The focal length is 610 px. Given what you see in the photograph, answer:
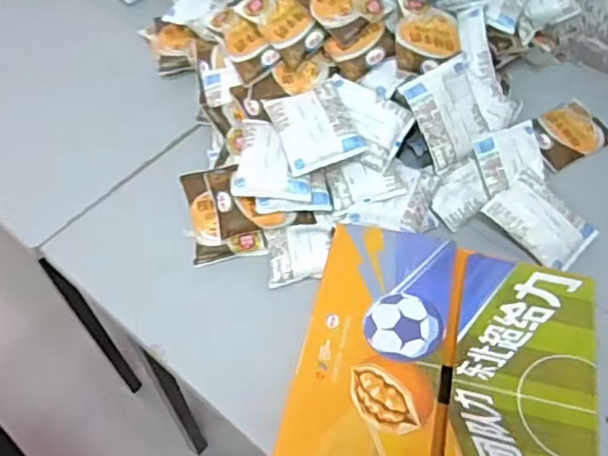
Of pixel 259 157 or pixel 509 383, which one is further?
pixel 259 157

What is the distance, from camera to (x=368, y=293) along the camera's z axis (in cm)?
63.8

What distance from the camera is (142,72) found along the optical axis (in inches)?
45.98

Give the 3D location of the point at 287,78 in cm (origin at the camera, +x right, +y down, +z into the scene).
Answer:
(-2.3, -20.3, 83.2)

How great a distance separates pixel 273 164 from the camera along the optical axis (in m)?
0.760

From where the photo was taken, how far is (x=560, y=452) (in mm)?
545

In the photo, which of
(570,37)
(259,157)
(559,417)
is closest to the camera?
(559,417)

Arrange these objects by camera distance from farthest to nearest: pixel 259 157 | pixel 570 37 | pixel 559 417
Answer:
pixel 570 37 > pixel 259 157 > pixel 559 417

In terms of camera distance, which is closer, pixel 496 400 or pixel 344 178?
pixel 496 400

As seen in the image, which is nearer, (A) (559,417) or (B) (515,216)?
(A) (559,417)

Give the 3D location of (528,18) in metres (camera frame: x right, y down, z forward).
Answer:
(0.328, -0.306, 0.896)

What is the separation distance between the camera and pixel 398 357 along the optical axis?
0.593m

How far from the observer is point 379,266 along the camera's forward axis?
65.7cm

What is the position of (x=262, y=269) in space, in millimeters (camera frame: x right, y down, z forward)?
(-57, 56, 835)

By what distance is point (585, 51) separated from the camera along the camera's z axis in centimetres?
97.5

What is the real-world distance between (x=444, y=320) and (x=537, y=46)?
53.5 cm

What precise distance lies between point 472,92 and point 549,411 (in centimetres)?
43.5

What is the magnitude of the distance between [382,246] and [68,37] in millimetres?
779

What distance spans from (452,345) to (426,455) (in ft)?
0.382

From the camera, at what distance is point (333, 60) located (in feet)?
2.736

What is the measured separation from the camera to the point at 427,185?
79.6 centimetres

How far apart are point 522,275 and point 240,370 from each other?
393mm

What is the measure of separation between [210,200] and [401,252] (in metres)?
0.264
